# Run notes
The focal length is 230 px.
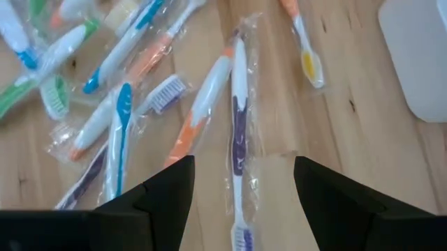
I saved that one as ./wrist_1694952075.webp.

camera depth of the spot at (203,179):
17 cm
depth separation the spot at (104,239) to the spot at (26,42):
11 cm
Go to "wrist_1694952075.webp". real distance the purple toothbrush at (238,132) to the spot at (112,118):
10 cm
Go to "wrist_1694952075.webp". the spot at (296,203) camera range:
18 cm
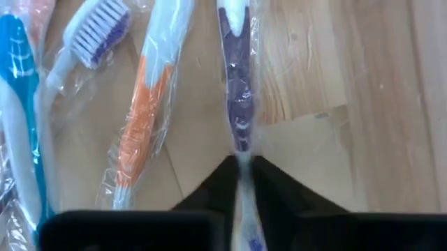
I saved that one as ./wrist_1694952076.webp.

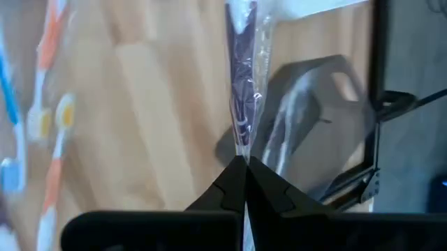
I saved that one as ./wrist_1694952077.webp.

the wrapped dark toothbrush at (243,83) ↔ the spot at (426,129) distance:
307 cm
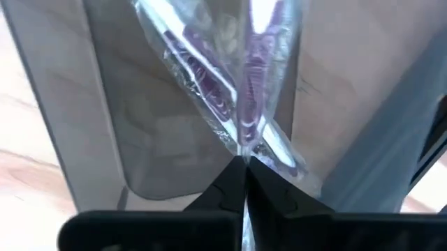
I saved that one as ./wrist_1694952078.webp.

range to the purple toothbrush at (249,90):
11 cm
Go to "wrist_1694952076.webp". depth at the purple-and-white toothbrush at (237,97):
8 cm
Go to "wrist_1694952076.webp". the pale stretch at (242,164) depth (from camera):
9 cm
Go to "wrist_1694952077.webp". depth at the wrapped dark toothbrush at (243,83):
11 cm
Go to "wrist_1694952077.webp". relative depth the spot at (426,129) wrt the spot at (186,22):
209 cm
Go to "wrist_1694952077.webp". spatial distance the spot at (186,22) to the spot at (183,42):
2 cm
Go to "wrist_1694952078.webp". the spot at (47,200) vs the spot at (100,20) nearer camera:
the spot at (100,20)
